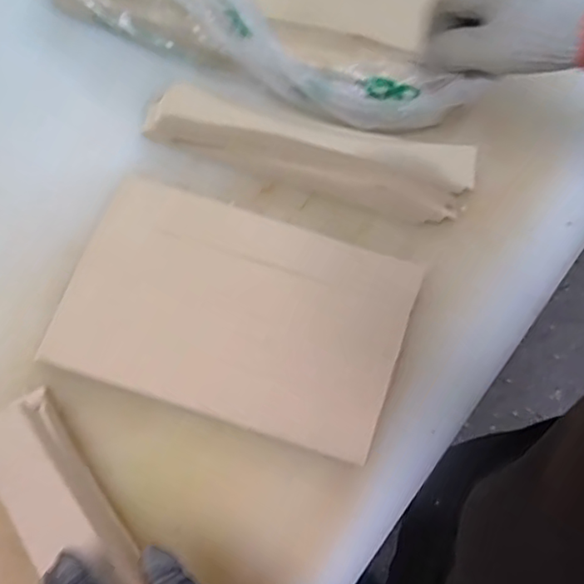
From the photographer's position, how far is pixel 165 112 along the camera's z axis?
1.731ft

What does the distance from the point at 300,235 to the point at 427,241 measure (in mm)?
125

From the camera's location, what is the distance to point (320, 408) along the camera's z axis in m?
0.47

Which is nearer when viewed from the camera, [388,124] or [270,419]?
[270,419]

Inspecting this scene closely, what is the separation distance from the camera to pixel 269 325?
1.597 ft

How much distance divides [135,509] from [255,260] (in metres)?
0.23

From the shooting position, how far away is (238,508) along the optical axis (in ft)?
1.52

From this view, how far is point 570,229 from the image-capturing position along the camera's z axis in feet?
1.92

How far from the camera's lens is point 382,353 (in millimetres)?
495

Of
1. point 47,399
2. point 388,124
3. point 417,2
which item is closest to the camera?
point 47,399

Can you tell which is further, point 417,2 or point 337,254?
point 417,2

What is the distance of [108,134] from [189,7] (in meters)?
0.14

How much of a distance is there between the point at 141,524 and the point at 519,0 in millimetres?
463

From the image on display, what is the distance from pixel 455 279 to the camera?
0.55 meters

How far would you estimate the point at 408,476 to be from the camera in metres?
0.48

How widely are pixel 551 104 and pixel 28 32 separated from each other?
0.56 metres

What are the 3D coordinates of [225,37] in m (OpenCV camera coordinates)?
(-0.066, -0.235, 0.555)

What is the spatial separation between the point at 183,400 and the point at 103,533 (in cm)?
11.6

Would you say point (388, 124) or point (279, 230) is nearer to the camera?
point (279, 230)

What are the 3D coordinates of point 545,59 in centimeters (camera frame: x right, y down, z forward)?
(16.7, -15.5, 42.5)

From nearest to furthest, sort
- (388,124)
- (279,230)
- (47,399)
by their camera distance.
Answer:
(47,399), (279,230), (388,124)

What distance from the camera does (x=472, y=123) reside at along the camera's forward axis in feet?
2.03

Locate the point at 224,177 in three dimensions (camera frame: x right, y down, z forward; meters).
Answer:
(-0.068, -0.106, 0.559)
